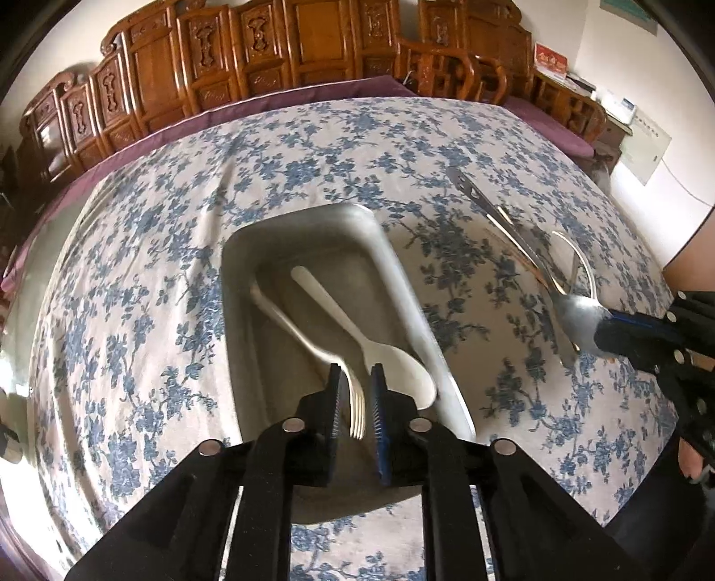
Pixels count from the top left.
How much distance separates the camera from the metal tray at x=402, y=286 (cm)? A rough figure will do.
18 cm
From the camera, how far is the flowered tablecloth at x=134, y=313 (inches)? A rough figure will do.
9 in
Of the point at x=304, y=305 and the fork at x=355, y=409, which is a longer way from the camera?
The point at x=304, y=305
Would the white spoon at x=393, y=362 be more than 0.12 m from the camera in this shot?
Yes
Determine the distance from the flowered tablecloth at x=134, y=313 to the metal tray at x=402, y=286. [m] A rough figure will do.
0.27 m
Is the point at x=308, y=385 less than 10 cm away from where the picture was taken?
No
